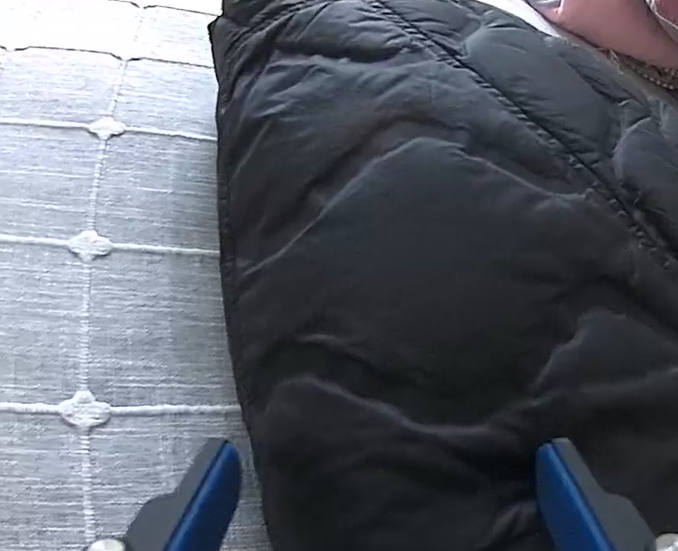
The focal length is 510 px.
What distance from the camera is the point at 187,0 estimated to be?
0.319m

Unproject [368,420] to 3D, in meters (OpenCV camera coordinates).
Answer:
(0.006, 0.033, 0.112)

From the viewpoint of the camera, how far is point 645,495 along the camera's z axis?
10.0 centimetres

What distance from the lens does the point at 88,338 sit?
0.162m

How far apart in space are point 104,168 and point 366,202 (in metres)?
0.136

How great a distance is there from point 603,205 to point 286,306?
3.60 inches

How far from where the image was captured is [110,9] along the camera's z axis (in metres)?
0.274

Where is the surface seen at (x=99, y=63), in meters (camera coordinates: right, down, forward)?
(-0.132, -0.117, 0.240)

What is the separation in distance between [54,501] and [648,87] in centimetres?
112.9

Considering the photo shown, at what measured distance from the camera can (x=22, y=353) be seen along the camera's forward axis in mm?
148

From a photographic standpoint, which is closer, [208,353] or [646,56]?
[208,353]

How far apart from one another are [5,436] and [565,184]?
0.609 feet

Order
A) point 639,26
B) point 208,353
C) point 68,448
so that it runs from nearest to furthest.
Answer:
1. point 68,448
2. point 208,353
3. point 639,26

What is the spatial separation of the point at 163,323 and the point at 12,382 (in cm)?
6.0

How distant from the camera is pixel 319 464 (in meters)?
0.112

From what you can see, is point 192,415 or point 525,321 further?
point 192,415

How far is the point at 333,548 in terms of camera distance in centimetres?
10.6

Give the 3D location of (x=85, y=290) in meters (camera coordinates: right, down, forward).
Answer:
(-0.093, 0.004, 0.171)

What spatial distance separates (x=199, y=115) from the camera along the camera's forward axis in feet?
0.816

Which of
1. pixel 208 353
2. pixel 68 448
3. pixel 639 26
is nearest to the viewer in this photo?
pixel 68 448

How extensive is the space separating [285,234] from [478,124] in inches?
2.50

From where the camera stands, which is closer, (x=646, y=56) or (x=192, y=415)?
(x=192, y=415)

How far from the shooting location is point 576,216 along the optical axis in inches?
4.87
